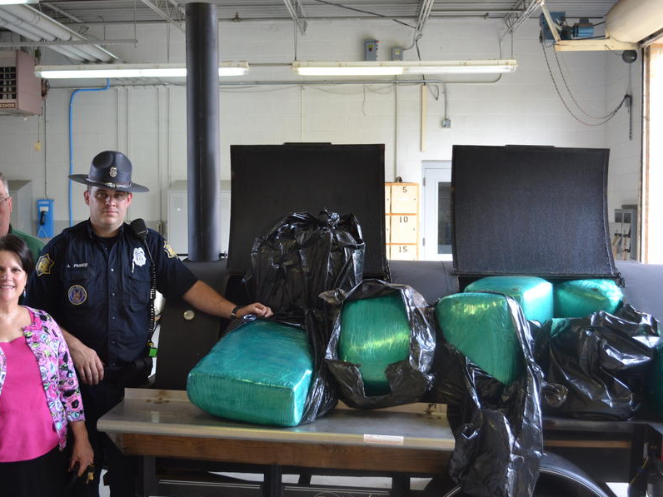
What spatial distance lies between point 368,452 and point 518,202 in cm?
151

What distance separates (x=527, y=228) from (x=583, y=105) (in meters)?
6.26

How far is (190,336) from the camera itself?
2424 millimetres

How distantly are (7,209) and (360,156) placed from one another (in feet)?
5.10

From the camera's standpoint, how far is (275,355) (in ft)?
6.06

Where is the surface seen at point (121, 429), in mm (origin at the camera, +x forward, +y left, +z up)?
(1777, 611, -525)

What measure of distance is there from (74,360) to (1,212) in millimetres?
792

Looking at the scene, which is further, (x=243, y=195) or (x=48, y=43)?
(x=48, y=43)

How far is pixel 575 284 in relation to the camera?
254cm

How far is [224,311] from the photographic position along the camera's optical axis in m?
2.40

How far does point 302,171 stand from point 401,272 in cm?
65

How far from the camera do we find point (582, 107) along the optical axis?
8.23m

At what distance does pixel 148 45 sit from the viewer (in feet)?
28.4

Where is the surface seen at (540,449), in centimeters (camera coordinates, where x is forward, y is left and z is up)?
(175, -60, -57)

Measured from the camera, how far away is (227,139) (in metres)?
8.62

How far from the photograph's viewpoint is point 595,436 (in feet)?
6.33

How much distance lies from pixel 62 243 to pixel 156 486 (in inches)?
39.3

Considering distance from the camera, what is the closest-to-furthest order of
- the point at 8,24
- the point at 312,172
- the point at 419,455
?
the point at 419,455 → the point at 312,172 → the point at 8,24

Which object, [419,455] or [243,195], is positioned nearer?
[419,455]

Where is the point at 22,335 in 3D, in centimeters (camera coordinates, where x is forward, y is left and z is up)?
(200, 102, -29)

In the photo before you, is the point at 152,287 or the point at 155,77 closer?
the point at 152,287

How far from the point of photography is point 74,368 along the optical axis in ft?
7.08

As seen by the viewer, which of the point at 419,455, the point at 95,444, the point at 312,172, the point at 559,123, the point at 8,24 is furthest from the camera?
the point at 559,123
